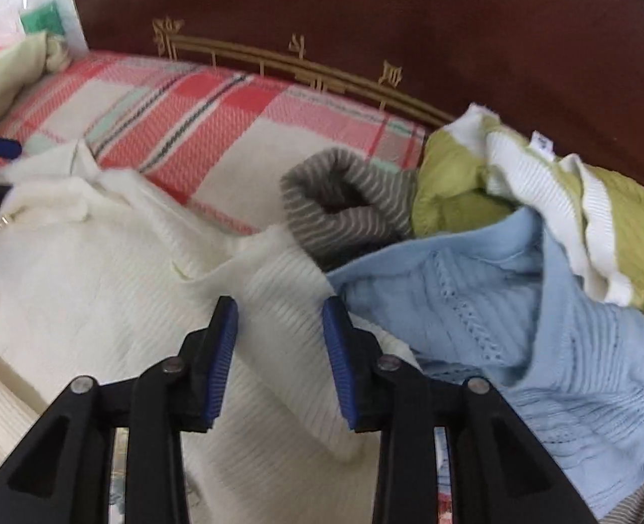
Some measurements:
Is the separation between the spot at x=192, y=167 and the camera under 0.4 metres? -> yes
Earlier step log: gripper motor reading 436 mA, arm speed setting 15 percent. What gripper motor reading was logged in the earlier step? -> 436 mA
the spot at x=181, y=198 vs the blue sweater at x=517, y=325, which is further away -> the spot at x=181, y=198
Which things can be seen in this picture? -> A two-fingered gripper, a cream knit garment, a light blue knit garment, a grey striped cloth item, a green and white garment, a plaid sheet and a brown panel with gold decoration are in view.
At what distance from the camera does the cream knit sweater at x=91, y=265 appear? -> 0.123 metres
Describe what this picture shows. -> A black gripper with blue pads reaches over a pile of rumpled knit clothes lying on a red and white plaid sheet, with a dark brown panel behind.
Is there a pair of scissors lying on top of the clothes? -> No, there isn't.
